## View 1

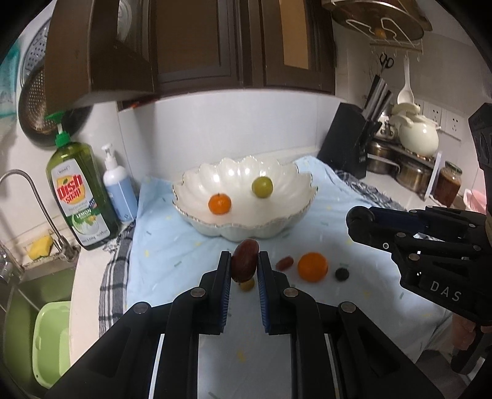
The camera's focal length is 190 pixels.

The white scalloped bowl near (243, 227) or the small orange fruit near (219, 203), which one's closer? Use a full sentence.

For the small orange fruit near (219, 203) versus the white scalloped bowl near (243, 227), closer to the camera is the white scalloped bowl.

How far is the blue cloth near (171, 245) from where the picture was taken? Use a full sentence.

The distance between the lens and the blue cloth near (171, 245) is 12.6 inches.

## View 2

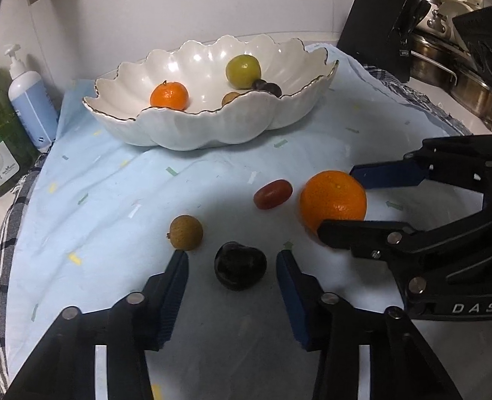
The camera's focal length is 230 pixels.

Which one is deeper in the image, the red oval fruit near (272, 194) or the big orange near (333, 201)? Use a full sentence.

Seen from the camera, of the big orange near (333, 201) and the red oval fruit near (272, 194) the further one is the red oval fruit.

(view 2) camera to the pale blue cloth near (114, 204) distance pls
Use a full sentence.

The pale blue cloth near (114, 204) sits 6.7 inches from the camera.

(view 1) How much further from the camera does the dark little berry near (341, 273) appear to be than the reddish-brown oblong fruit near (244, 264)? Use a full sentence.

The dark little berry near (341, 273) is more remote from the camera than the reddish-brown oblong fruit near (244, 264) by 5.0 inches.

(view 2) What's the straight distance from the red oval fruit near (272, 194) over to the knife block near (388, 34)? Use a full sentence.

The red oval fruit near (272, 194) and the knife block near (388, 34) sit about 16.1 inches from each other.

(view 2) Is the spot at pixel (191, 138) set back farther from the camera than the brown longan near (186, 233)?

yes

